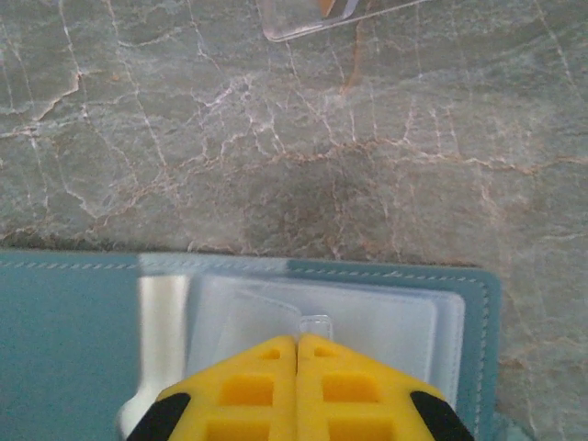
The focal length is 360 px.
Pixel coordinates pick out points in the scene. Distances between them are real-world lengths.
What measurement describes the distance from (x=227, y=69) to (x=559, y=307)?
11.3 cm

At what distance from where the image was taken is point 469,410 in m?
0.101

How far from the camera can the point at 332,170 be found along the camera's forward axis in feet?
0.328

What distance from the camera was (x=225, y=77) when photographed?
0.327 ft

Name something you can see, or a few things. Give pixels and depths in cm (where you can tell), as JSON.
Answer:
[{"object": "clear tray", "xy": [303, 23]}, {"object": "grey marbled counter", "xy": [367, 139], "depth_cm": 9.8}]

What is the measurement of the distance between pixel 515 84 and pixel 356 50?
0.043 meters

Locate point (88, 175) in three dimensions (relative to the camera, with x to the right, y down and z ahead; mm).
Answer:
(-62, -12, 106)

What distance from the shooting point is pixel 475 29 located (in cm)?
9.3

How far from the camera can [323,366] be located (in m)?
0.073

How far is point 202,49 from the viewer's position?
99mm

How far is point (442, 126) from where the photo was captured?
96 mm

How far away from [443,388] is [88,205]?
116 millimetres

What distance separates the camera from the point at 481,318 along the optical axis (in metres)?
0.099

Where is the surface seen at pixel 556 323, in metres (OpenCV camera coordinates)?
(0.072, 0.030, 0.099)

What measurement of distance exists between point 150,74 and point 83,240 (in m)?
0.053
